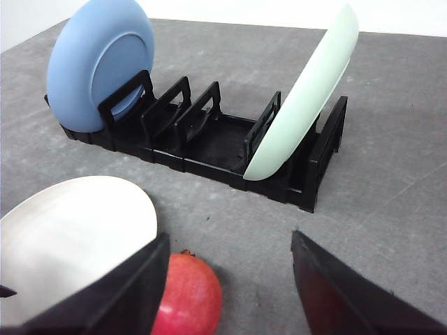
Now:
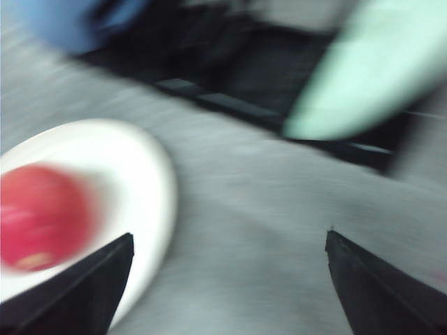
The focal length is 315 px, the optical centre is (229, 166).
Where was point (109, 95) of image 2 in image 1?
[106, 162]
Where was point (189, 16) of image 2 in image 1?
[170, 109]
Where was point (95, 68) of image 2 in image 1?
[96, 143]
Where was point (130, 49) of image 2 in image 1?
[125, 130]
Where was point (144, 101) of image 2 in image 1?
[134, 166]
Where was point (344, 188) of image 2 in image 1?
[278, 218]
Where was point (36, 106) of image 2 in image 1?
[45, 170]
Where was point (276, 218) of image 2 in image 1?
[232, 240]
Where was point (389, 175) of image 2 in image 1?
[307, 208]
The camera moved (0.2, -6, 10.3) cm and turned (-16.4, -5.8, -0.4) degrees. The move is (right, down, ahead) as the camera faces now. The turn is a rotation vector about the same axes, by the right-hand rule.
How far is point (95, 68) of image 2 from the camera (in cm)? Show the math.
Match in image 1: (96, 143)
Lens distortion: small
Without the rotation = (96, 143) rotated by (16.4, 5.8, 0.4) degrees = (126, 50)
Parallax in x = 126 - 95 = 31 px
Pixels from centre = 126 - 229 = -103 px
Depth = (focal length * move right - pixels from centre * move ahead) / parallax = (315 * 0.2 - (-103) * 10.3) / 31 = (63 - (-1060.9)) / 31 = 1123.9 / 31 = 36.3 cm
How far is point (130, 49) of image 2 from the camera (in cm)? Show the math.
Match in image 1: (125, 130)
Lens distortion: small
Without the rotation = (125, 130) rotated by (16.4, 5.8, 0.4) degrees = (154, 35)
Parallax in x = 154 - 130 = 24 px
Pixels from centre = 154 - 229 = -75 px
Depth = (focal length * move right - pixels from centre * move ahead) / parallax = (315 * 0.2 - (-75) * 10.3) / 24 = (63 - (-772.5)) / 24 = 835.5 / 24 = 34.8 cm
